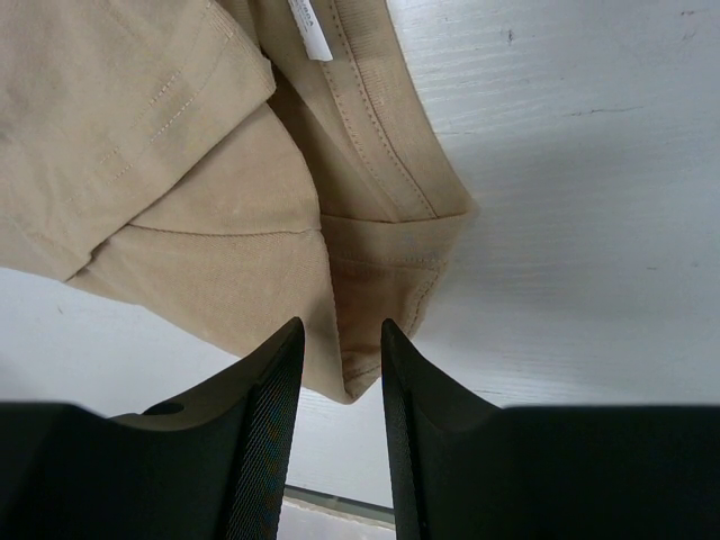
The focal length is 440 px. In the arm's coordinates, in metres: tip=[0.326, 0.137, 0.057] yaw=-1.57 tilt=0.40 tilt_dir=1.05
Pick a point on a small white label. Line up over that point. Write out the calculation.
Small white label: at (316, 44)
Where the gripper would land: (375, 266)
Gap right in the picture ≈ -0.015 m
Gap up in the picture ≈ 0.082 m
Picture right, in the arm's axes = (cos(yaw), sin(yaw)) = (cos(-1.57), sin(-1.57)) = (0.001, -1.000)
Picture up, in the arm's axes = (-sin(yaw), cos(yaw)) = (1.000, 0.001)
Move = gap right · picture right + gap up · picture up = -0.015 · (0.001, -1.000) + 0.082 · (1.000, 0.001) = (0.082, 0.015) m
Target = tip + move = (0.326, 0.137) + (0.082, 0.015) = (0.408, 0.152) m
Distance to move = √(0.082² + 0.015²) = 0.083 m
Lined up before moving (within 0.02 m)? 0.083 ≥ 0.02, so no
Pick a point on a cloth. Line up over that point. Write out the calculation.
Cloth: at (208, 180)
Where the gripper would land: (375, 266)
Gap right in the picture ≈ -0.058 m
Gap up in the picture ≈ 0.035 m
Picture right, in the arm's axes = (cos(yaw), sin(yaw)) = (cos(-1.57), sin(-1.57)) = (0.001, -1.000)
Picture up, in the arm's axes = (-sin(yaw), cos(yaw)) = (1.000, 0.001)
Move = gap right · picture right + gap up · picture up = -0.058 · (0.001, -1.000) + 0.035 · (1.000, 0.001) = (0.035, 0.058) m
Target = tip + move = (0.326, 0.137) + (0.035, 0.058) = (0.361, 0.195) m
Distance to move = √(0.035² + 0.058²) = 0.068 m
Lined up before moving (within 0.02 m)? 0.068 ≥ 0.02, so no
